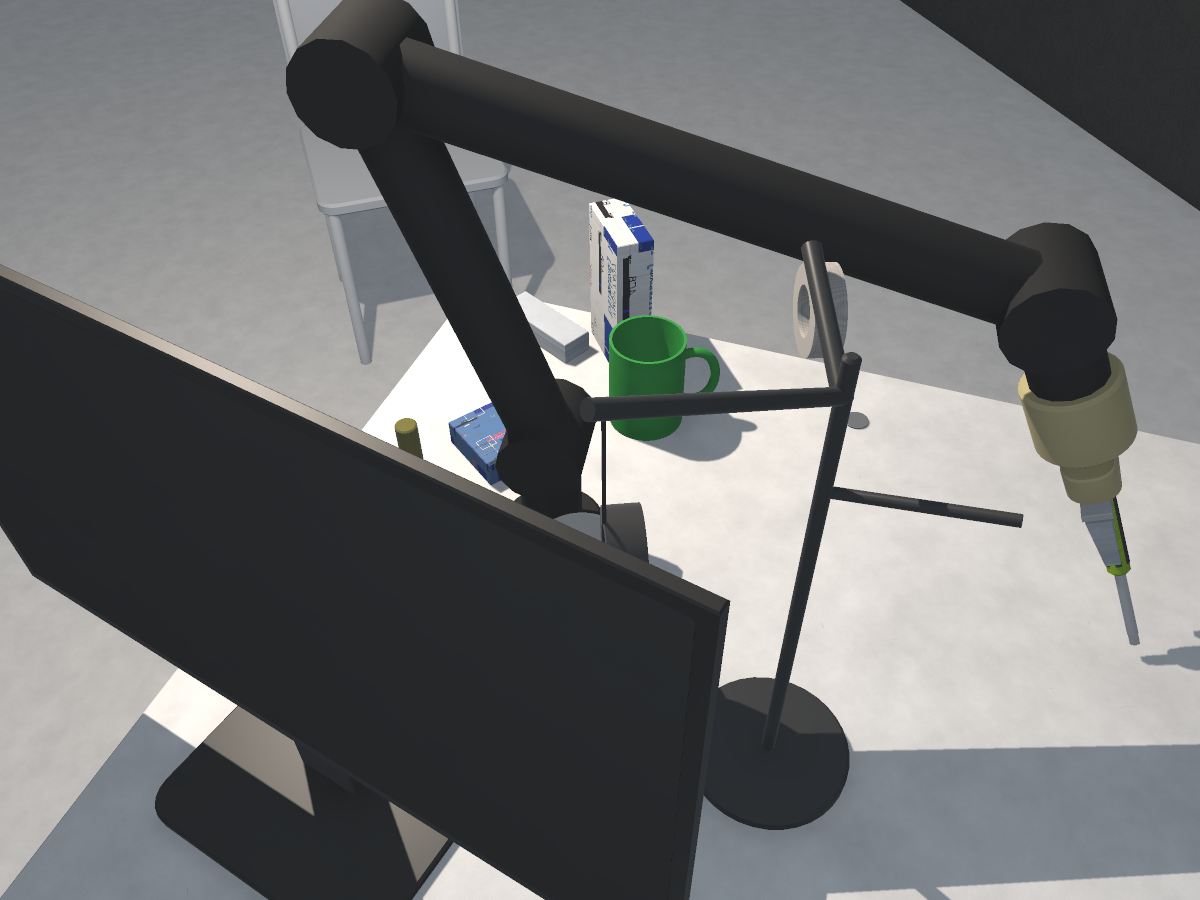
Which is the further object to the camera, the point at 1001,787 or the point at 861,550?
the point at 861,550

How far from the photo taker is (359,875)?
726 millimetres

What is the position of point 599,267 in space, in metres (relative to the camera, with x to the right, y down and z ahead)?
(-0.001, -0.197, 1.088)

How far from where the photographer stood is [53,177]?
3.23 m

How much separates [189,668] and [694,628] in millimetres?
533

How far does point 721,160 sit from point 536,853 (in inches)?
17.52

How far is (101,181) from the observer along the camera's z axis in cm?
320.7

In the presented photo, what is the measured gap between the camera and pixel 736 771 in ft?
2.55

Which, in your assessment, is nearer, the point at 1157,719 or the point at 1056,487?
the point at 1157,719

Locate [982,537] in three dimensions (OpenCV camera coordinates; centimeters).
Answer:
(36.5, 8.3, 95.9)

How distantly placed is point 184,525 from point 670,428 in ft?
1.90

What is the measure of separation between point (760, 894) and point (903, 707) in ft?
0.67

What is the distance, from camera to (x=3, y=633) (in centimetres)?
197.4

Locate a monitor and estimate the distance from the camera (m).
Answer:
(357,629), 0.533 m

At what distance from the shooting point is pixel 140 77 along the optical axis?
374.4 cm

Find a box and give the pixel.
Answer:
(618, 267)

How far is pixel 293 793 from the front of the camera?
770 mm

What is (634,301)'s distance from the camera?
106.3 centimetres

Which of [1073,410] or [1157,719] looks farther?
[1157,719]
